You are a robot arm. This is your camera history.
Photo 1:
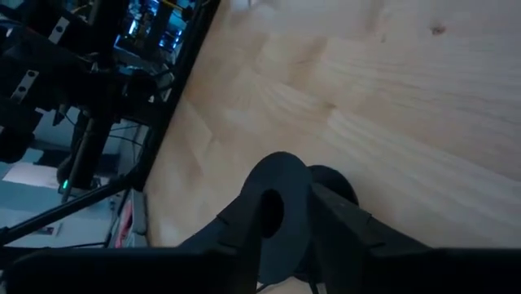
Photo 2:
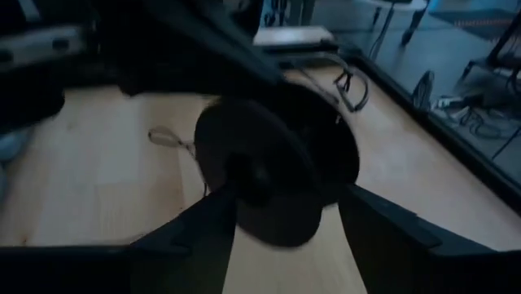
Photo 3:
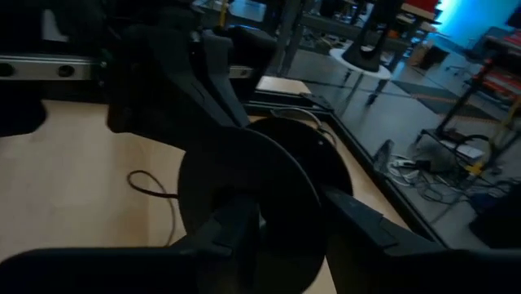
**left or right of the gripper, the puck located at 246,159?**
Left

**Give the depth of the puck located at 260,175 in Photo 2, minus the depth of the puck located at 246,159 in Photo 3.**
2.8 cm

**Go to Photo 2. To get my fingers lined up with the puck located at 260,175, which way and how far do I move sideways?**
Left: 1.1 cm

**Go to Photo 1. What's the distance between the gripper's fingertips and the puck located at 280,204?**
0.7 cm

